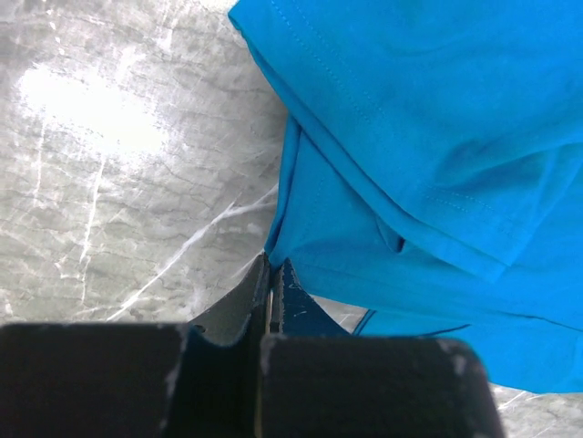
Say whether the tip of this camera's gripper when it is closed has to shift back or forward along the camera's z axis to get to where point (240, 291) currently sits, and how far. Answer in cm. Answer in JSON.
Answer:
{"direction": "back", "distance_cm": 4.7}

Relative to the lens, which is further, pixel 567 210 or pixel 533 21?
pixel 567 210

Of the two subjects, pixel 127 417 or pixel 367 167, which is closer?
pixel 127 417

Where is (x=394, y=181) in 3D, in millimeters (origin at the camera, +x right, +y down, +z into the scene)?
(50, -19, 169)

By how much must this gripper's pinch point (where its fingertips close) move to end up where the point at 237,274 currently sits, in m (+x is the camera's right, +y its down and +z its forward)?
(-0.022, 0.010, 0.039)

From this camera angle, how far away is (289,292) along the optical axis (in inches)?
3.99

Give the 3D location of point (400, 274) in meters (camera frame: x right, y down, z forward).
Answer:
(0.062, 0.030, 0.201)

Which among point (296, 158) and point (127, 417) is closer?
point (127, 417)

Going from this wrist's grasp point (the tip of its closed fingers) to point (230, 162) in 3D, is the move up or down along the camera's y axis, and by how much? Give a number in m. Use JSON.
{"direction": "up", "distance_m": 0.044}

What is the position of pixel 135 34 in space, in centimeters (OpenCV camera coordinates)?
(-5.8, -7.0, 13.2)

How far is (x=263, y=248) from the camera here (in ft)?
0.59

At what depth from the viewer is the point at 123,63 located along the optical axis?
0.14m

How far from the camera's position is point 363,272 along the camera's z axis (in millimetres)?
197

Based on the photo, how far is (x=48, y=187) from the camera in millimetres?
151

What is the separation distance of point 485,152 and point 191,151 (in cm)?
13.7

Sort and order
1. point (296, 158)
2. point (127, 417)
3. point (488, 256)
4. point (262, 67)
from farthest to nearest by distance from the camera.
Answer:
point (488, 256)
point (296, 158)
point (262, 67)
point (127, 417)

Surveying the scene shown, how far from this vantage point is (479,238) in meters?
0.18

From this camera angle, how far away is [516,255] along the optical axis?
192mm

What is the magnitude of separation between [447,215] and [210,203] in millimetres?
116

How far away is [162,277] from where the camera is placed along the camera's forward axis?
18.1 centimetres

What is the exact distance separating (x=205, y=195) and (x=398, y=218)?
0.310 feet

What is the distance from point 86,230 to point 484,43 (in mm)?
195

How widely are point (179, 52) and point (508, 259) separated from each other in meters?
0.19

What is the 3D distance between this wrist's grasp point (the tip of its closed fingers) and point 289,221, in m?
0.03

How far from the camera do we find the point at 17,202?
0.15 meters

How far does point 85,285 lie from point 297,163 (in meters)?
0.12

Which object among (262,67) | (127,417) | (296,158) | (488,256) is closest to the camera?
(127,417)
